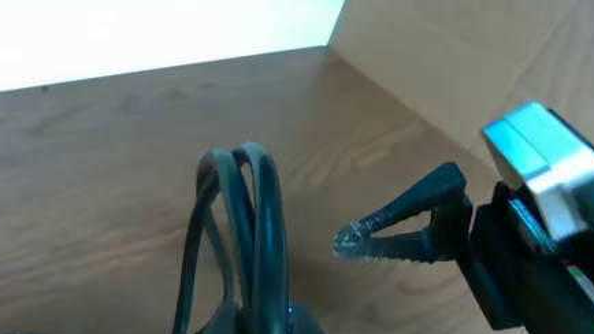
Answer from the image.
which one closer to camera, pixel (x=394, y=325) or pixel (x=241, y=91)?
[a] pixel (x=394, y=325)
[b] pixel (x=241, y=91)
[a]
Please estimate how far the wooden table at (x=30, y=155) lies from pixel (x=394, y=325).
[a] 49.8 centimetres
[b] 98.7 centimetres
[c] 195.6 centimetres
[a]
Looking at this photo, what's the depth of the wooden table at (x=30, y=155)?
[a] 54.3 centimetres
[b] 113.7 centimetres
[a]
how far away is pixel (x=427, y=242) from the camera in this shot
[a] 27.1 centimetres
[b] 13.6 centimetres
[a]
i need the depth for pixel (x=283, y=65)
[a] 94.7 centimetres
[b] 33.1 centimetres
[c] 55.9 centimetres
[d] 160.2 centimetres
[a]
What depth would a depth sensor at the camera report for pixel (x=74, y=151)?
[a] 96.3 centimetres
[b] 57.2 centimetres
[b]
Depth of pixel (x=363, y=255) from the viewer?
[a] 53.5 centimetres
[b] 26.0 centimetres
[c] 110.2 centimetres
[b]
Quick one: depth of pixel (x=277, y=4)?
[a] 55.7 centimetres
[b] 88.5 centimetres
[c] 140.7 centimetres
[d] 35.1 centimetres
[b]
